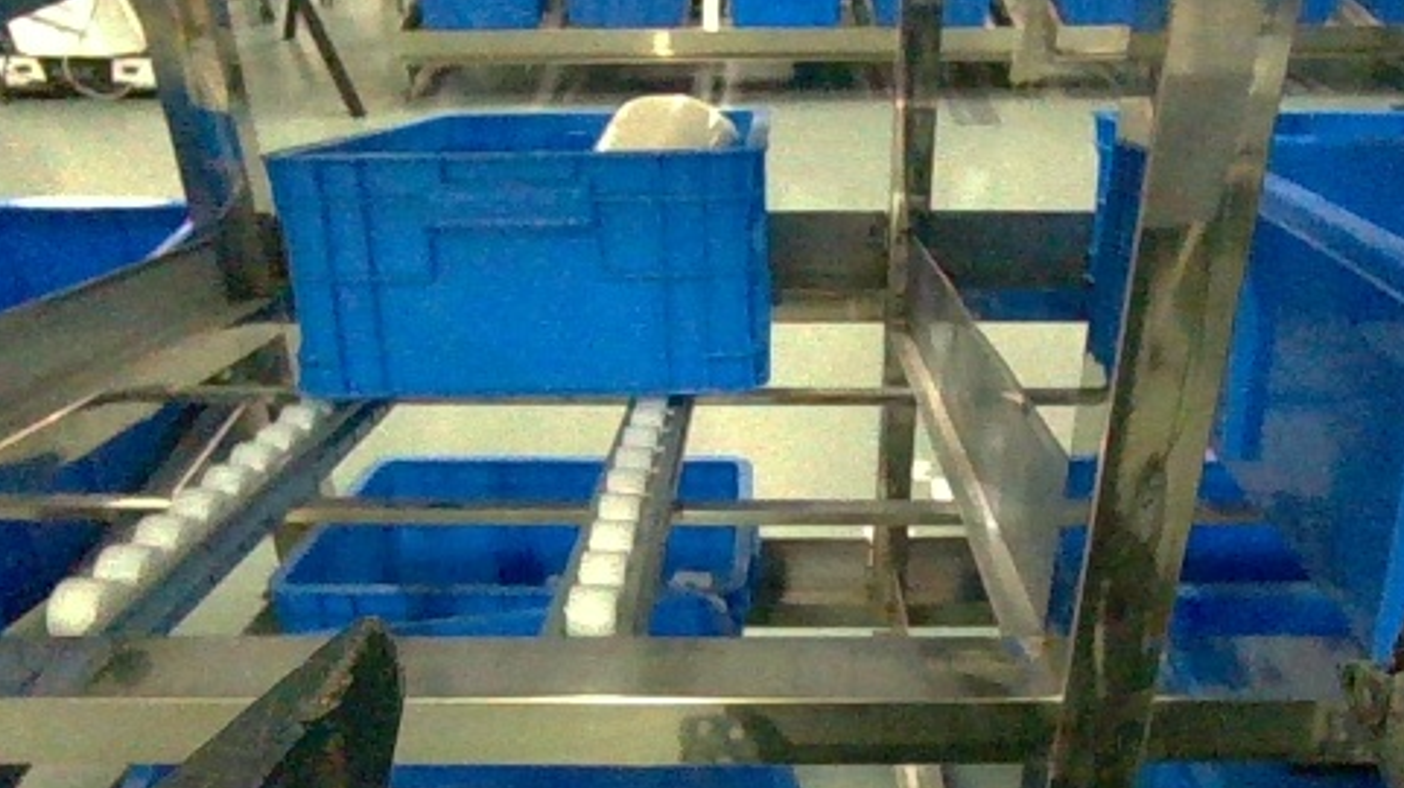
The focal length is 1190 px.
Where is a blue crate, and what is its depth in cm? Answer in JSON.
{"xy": [471, 252], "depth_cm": 75.0}
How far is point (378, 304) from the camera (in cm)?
76.2
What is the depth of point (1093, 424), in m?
0.44
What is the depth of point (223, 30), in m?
1.02
